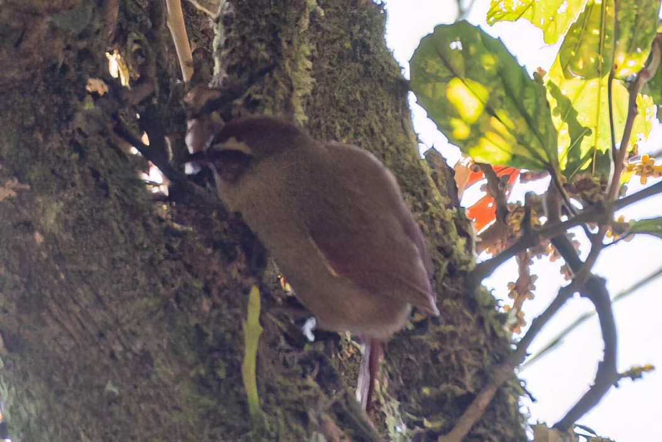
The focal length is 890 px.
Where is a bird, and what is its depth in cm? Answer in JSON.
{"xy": [326, 229], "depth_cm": 35.0}
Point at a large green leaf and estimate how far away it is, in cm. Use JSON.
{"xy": [484, 99], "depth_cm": 37.3}
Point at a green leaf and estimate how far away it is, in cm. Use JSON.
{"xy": [591, 94], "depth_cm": 41.3}
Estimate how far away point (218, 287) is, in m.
0.33
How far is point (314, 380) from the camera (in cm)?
33.6
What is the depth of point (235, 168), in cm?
37.5
